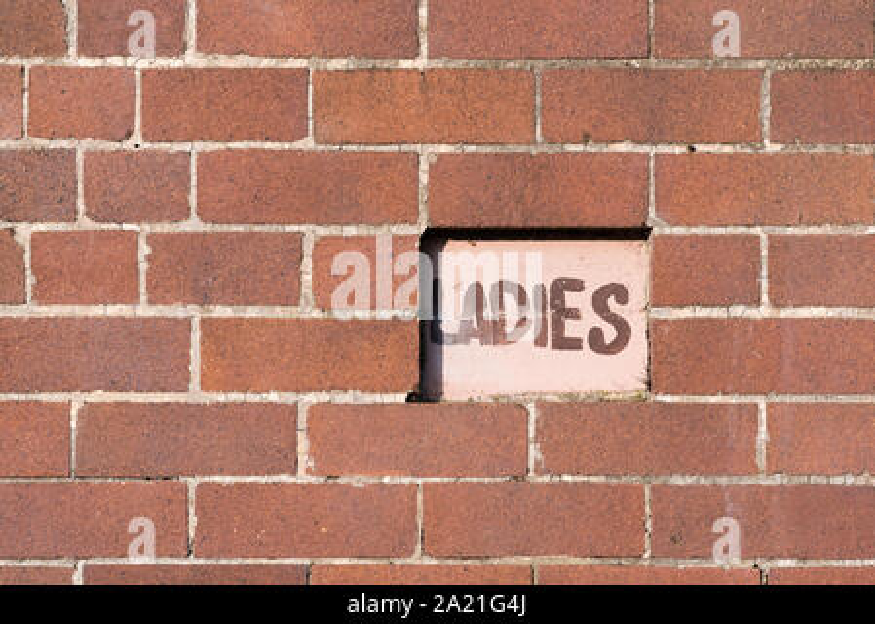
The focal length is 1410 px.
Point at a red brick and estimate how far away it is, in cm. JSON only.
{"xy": [193, 574], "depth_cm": 143.7}
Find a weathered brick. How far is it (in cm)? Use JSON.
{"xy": [186, 439], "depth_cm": 143.0}
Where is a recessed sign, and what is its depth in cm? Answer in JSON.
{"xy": [536, 318], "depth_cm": 145.1}
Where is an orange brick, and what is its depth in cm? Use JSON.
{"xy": [304, 521], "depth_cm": 143.3}
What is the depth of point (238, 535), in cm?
143.6
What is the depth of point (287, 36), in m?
1.430
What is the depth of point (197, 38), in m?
1.428
